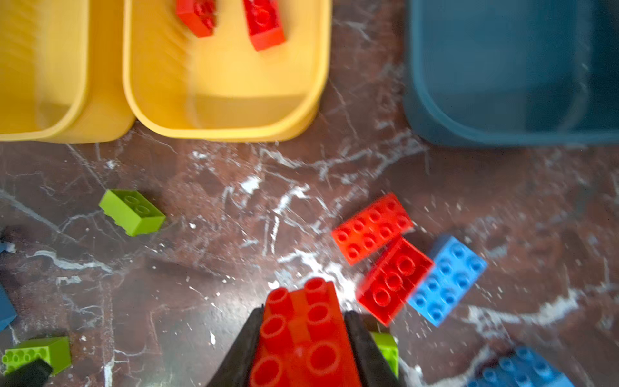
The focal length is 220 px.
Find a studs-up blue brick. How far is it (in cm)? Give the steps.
Position in the image: (458, 269)
Edges: (416, 310), (467, 247)
Apparent size = sqrt((467 - 416)**2 + (310 - 247)**2) = 81 px
Physical size ~ 6.3 cm
Distance from the camera = focal length * physical size / apparent size = 220 * 6.3 / 81 = 17.1 cm
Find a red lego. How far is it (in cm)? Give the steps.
Position in the image: (383, 221)
Edges: (340, 249), (403, 208)
Apparent size = sqrt((403 - 340)**2 + (249 - 208)**2) = 75 px
Physical size ~ 6.3 cm
Distance from the camera = focal length * physical size / apparent size = 220 * 6.3 / 75 = 18.5 cm
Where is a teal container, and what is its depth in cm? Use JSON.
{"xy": [512, 69], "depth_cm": 18.7}
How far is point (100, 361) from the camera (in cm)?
25.3
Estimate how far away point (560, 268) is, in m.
0.18
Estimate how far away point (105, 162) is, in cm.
25.6
